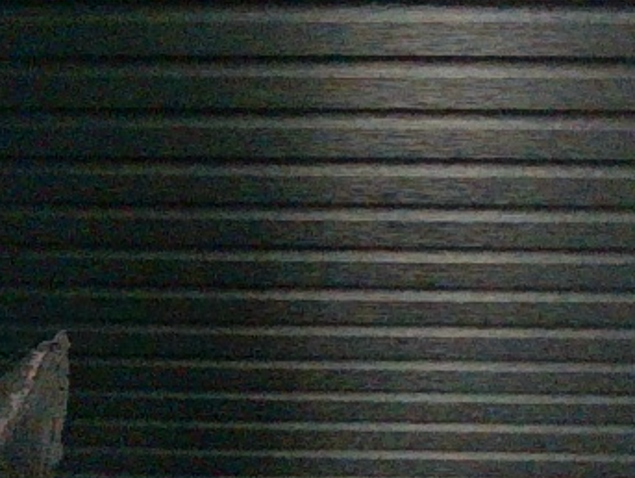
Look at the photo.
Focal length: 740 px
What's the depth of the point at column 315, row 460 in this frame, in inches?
Around 16.5 inches
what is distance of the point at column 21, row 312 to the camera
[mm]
Around 348 millimetres
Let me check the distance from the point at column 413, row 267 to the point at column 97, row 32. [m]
Around 0.172 metres
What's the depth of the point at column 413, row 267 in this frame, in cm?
Around 34.6 centimetres
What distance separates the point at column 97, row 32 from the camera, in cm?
Around 28.0 centimetres
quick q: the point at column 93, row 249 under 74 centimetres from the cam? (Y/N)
Y
